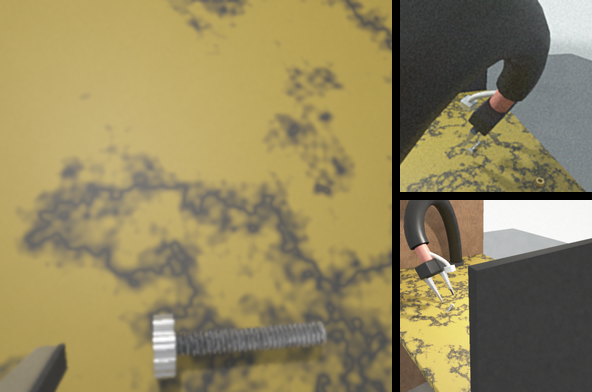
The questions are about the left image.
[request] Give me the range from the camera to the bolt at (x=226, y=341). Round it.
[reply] 14cm from the camera.
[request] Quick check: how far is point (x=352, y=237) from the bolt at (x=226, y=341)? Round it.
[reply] roughly 7cm
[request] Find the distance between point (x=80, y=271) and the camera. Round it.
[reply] 15cm from the camera.
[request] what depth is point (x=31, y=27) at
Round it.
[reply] Approximately 18cm.
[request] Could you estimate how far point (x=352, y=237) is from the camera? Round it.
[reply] About 17cm from the camera.
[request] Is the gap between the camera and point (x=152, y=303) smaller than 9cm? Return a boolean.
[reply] false
